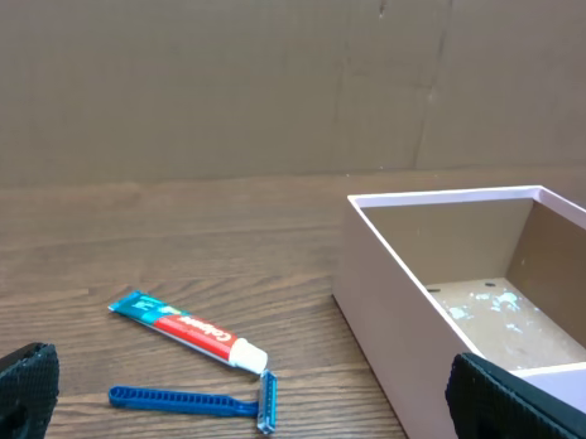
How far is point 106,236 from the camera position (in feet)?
1.48

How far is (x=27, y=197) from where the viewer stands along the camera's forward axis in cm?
51.9

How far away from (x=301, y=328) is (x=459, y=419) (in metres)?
0.26

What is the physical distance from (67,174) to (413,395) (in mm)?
523

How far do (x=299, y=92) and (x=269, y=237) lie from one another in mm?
228

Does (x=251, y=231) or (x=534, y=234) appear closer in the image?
(x=534, y=234)

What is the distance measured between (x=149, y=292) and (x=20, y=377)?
0.31 metres

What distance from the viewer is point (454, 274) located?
16.39 inches

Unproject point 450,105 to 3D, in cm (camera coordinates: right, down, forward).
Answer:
(23.6, -17.3, 64.7)

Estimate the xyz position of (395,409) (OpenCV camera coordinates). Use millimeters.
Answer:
(68, 127, 281)

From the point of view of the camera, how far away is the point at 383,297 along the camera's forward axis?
0.28 meters

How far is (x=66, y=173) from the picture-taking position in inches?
21.78

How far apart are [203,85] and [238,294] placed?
0.31m

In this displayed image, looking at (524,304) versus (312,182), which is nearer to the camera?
(524,304)

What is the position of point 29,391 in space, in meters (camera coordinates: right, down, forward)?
(-0.054, 0.036, 0.079)

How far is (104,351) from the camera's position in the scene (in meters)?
0.31

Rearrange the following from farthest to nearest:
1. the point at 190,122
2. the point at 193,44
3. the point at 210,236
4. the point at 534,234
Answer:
the point at 190,122
the point at 193,44
the point at 210,236
the point at 534,234

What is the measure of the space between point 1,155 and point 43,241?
185mm

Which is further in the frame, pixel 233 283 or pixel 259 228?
pixel 259 228

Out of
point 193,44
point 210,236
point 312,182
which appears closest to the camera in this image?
point 210,236

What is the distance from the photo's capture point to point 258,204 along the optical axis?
1.790 feet

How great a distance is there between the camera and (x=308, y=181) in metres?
0.62

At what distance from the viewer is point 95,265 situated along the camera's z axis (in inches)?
15.76
